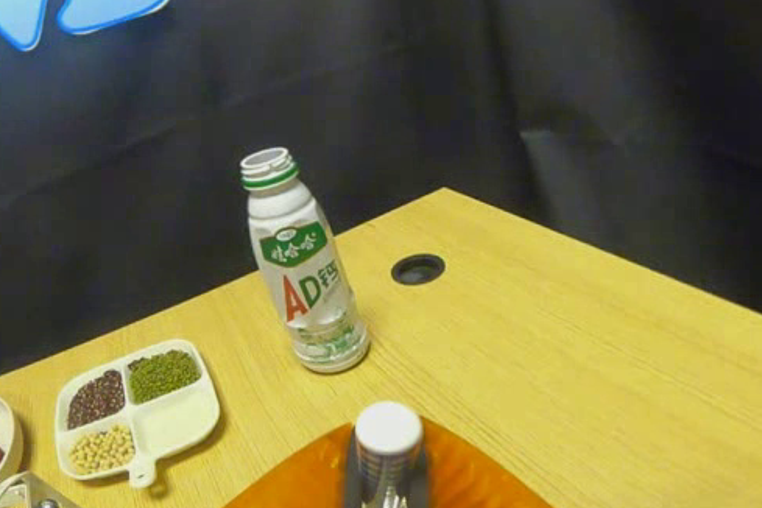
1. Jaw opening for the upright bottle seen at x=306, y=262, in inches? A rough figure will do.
About 2 inches
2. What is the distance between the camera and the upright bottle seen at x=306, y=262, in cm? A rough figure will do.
About 33 centimetres
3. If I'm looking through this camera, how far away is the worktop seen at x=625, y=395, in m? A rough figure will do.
About 0.30 metres
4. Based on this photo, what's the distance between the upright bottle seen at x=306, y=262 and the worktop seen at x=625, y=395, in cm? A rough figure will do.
About 24 centimetres
